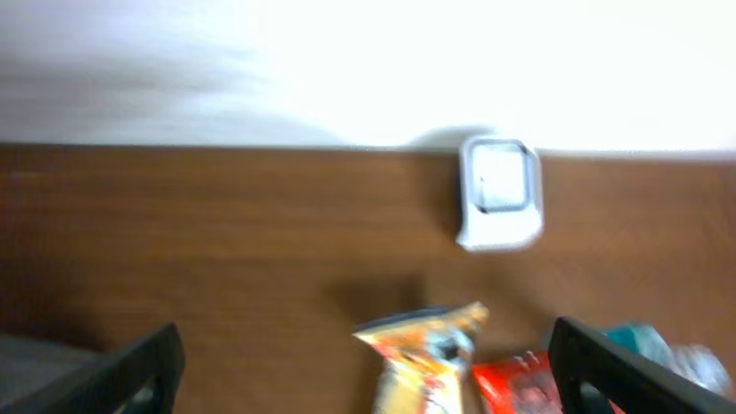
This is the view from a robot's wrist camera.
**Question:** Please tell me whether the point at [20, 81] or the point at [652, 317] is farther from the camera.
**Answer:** point at [652, 317]

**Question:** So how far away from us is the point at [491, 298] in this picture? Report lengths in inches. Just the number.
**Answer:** 18.6

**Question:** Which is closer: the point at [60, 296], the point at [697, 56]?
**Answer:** point at [697, 56]

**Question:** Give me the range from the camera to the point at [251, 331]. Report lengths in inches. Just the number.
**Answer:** 17.0

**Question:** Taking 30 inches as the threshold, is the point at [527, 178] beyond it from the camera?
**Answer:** No

